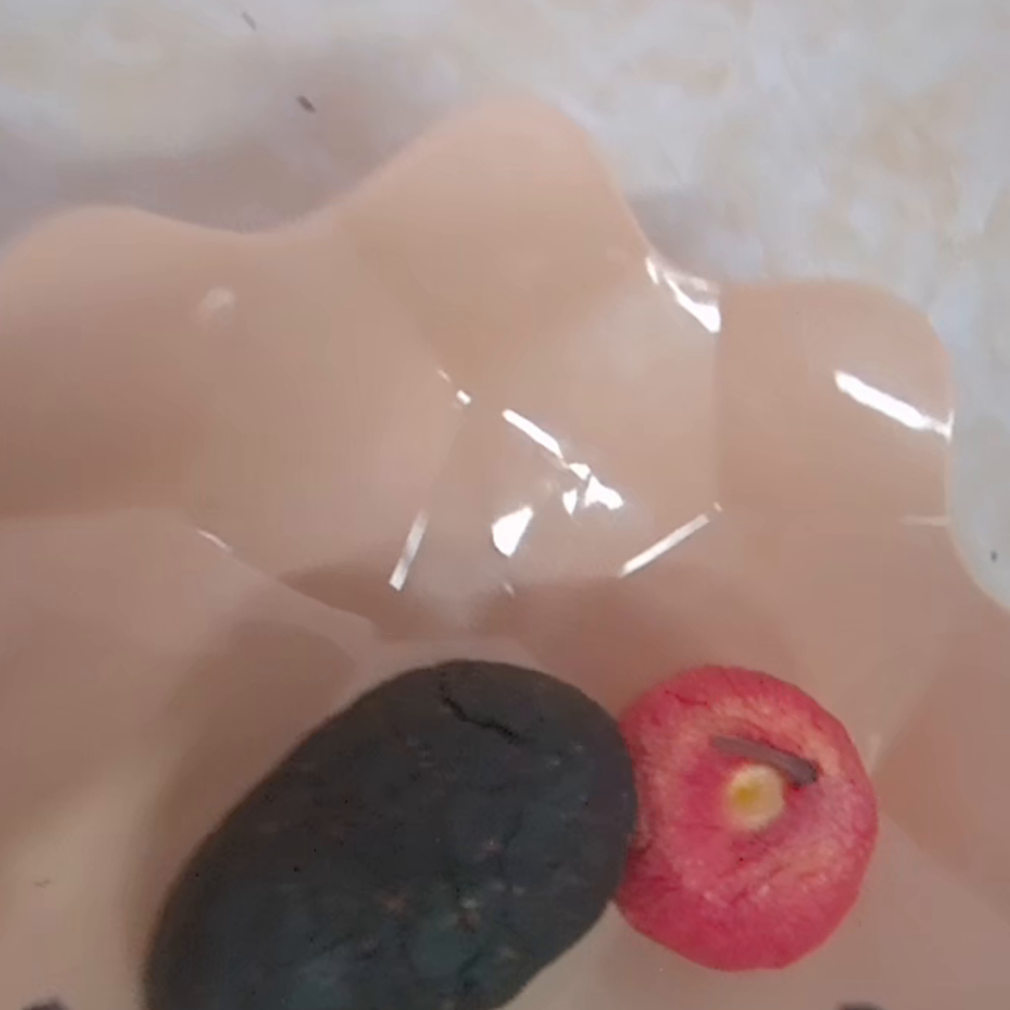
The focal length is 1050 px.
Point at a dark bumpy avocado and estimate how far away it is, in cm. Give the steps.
Location: (413, 865)
Edges: (278, 764), (497, 1008)
Apparent size = √((497 - 278)² + (1008 - 764)²) = 328 px
Real size ≈ 5.0 cm
Distance from the camera = focal length · real size / apparent size = 1050 · 5.0 / 328 = 16.0 cm
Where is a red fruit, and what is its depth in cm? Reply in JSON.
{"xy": [757, 799], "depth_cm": 19.0}
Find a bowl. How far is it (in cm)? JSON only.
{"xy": [341, 447], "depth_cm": 22.0}
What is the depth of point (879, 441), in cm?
23.3
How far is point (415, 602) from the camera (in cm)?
23.2
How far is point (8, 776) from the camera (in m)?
0.175
